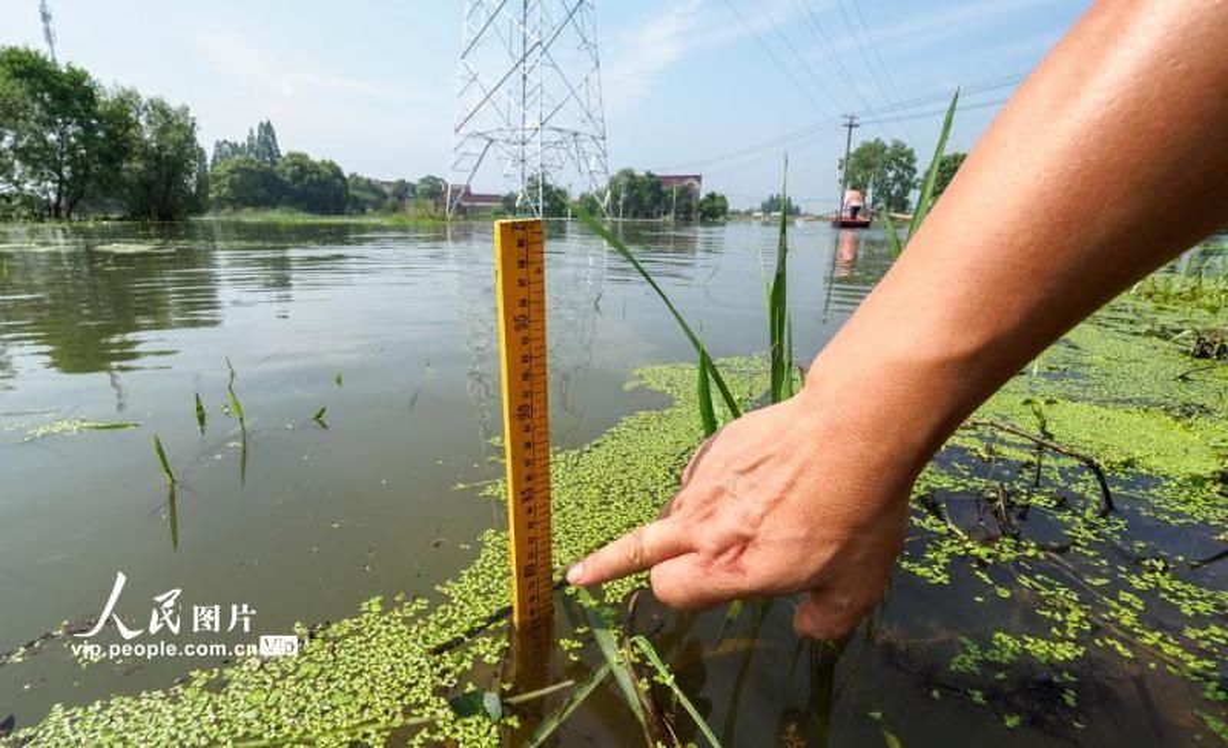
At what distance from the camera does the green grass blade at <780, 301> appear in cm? 45.0 centimeters
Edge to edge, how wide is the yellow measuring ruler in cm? 2.3 centimeters
